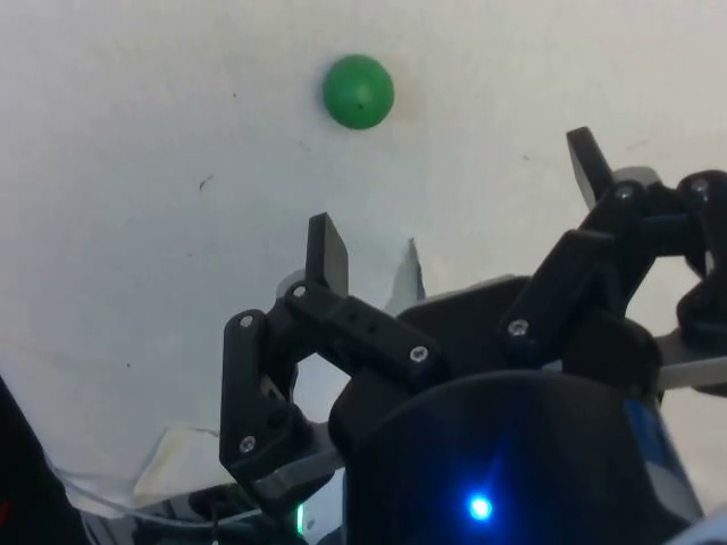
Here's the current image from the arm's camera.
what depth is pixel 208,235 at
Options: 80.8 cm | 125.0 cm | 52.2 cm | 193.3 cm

52.2 cm

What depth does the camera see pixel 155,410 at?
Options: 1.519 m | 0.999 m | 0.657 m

0.657 m

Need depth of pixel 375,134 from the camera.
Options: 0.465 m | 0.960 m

0.465 m

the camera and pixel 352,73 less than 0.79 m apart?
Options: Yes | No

Yes

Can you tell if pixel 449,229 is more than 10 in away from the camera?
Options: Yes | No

Yes

